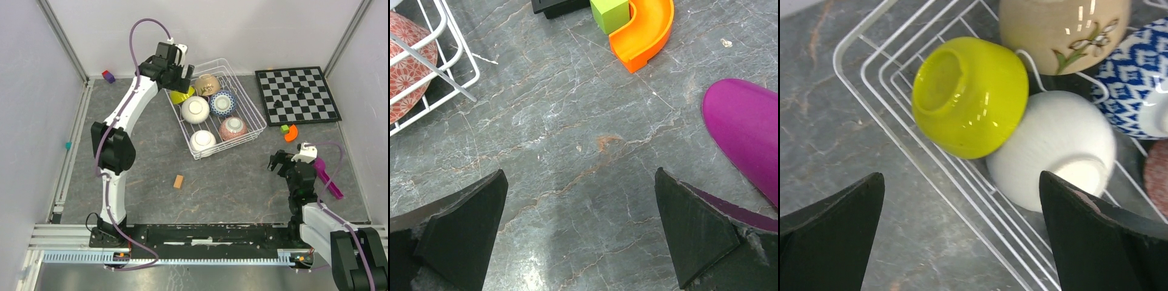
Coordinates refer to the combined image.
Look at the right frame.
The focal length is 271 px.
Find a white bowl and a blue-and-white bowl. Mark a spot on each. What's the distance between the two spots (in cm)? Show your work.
White bowl: pixel (1057, 147), depth ≈ 20.6 cm
Blue-and-white bowl: pixel (1157, 79), depth ≈ 20.6 cm
Gap across the image ≈ 9.4 cm
Depth gap = 20.6 - 20.6 = 0.0 cm
Straight-line distance = sqrt(gap across the image^2 + depth gap^2) = sqrt(9.4^2 + 0.0^2) = 9.4 cm
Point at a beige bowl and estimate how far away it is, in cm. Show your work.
Pixel: (1063, 26)
Edges: (1000, 33), (1125, 33)
Span in pixels = 1125 - 1000 = 125 px
True span ≈ 10.3 cm
Depth = focal length * true span / span in pixels = 271 * 10.3 / 125 = 22.3 cm
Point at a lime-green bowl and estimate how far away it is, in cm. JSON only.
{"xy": [970, 94], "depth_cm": 20.4}
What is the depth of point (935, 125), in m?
0.222
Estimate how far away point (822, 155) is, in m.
0.339
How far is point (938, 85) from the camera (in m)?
0.224
